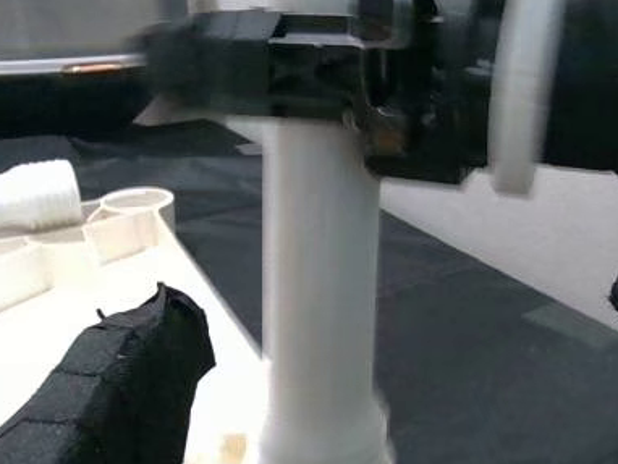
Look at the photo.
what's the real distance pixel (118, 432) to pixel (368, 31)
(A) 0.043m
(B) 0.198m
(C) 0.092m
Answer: (C)
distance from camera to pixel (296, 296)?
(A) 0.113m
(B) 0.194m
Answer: (B)
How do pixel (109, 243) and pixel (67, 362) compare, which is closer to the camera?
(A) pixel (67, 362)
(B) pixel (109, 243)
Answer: (A)
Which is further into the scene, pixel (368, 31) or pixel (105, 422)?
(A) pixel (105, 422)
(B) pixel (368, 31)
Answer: (B)
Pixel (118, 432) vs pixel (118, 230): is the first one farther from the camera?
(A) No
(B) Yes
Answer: (A)
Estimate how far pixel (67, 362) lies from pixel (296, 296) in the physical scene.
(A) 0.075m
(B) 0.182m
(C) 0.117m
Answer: (C)
